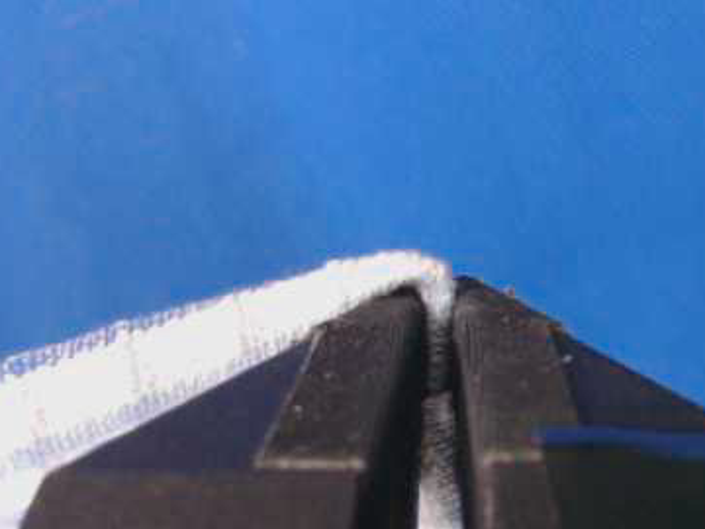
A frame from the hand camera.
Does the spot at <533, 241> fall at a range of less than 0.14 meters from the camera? no
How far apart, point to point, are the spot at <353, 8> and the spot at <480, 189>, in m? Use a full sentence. The distance separating the spot at <353, 8> and the spot at <480, 189> is roughly 0.053 meters.
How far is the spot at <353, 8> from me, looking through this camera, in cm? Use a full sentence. The camera sees the spot at <353, 8> at a depth of 29.9 centimeters.
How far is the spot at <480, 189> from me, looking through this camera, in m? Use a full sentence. Seen from the camera, the spot at <480, 189> lies at a depth of 0.286 meters.
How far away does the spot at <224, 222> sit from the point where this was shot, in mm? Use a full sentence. The camera is separated from the spot at <224, 222> by 284 millimeters.
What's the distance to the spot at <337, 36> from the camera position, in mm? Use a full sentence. Looking through the camera, the spot at <337, 36> is about 297 millimeters away.
